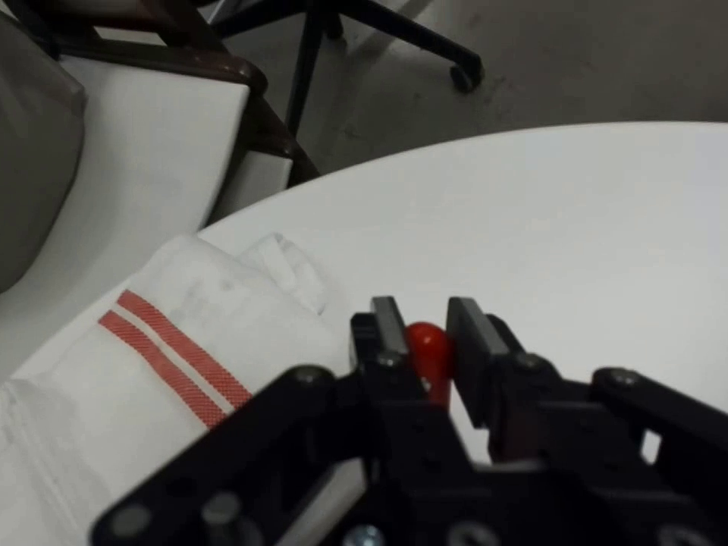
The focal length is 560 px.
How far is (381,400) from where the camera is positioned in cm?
11.0

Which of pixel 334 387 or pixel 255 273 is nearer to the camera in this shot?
pixel 334 387

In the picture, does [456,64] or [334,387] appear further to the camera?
[456,64]

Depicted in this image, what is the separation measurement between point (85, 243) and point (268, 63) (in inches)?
37.37

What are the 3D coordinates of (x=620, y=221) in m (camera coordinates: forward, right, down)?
(0.301, 0.132, -0.027)

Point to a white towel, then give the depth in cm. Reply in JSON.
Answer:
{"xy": [167, 326], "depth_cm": 27.8}

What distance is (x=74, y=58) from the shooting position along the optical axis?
660mm

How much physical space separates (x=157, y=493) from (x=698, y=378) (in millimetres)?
264

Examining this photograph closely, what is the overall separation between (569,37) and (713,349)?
3.731 feet

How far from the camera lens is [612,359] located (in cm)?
28.0

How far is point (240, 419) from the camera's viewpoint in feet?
0.335

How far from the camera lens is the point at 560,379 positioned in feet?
0.421

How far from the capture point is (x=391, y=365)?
12.6 centimetres

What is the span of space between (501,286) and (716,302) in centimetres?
9.7

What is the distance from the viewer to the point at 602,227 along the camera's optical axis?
301 mm

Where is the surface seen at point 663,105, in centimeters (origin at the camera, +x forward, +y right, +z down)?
(114.5, 58.4, -32.8)

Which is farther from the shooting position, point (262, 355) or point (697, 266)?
point (697, 266)

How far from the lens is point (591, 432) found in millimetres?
101
